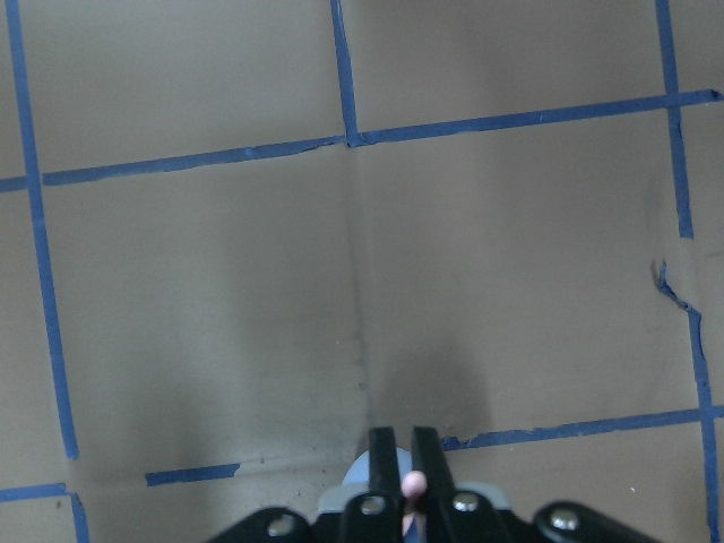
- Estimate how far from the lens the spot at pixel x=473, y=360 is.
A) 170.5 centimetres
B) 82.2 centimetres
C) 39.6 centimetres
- C)
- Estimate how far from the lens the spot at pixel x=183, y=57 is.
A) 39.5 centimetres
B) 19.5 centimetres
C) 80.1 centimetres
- A)
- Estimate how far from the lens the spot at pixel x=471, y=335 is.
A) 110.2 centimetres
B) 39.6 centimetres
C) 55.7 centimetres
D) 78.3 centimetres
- B)
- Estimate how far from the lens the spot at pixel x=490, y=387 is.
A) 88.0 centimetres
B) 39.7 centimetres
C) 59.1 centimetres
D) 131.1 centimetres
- B)
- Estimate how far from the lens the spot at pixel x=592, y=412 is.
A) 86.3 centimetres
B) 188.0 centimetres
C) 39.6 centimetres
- C)
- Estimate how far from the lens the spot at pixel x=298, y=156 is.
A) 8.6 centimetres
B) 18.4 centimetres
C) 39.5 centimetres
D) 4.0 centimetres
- C)
